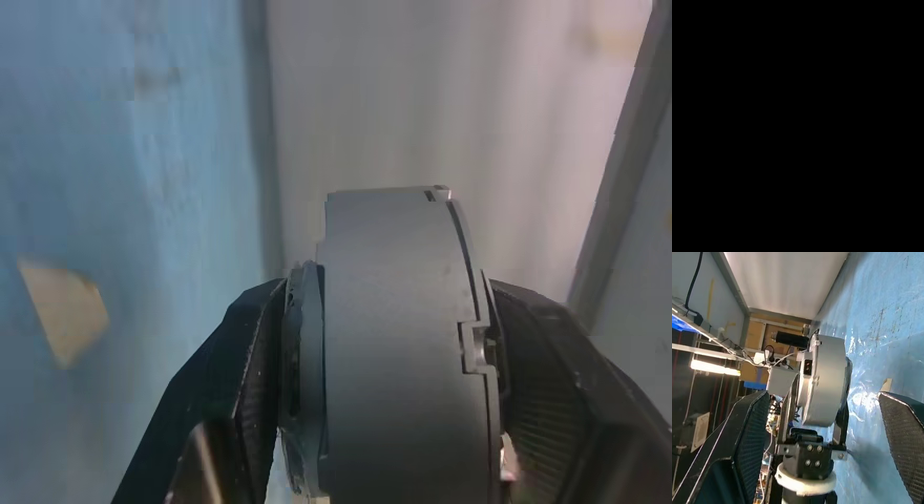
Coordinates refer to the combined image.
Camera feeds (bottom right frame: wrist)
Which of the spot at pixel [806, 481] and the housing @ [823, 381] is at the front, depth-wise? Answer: the housing @ [823, 381]
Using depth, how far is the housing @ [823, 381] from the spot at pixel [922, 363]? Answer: 10.0 centimeters
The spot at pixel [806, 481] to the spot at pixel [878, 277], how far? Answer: 31.8 centimeters
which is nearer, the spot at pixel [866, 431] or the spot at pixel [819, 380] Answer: the spot at pixel [819, 380]
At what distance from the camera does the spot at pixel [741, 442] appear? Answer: 6.6 centimeters
